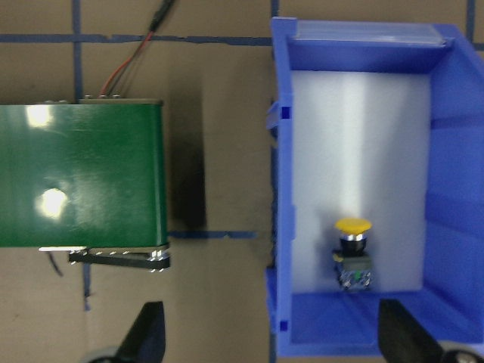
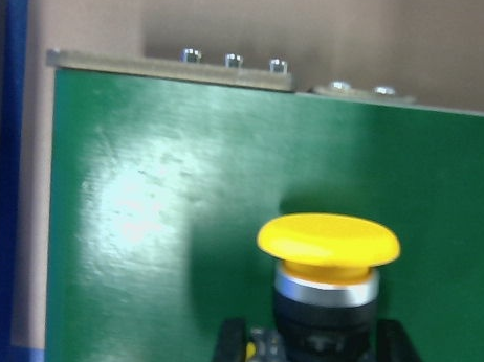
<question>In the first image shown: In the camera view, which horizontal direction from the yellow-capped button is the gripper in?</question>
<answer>left</answer>
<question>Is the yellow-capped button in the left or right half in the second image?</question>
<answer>right</answer>
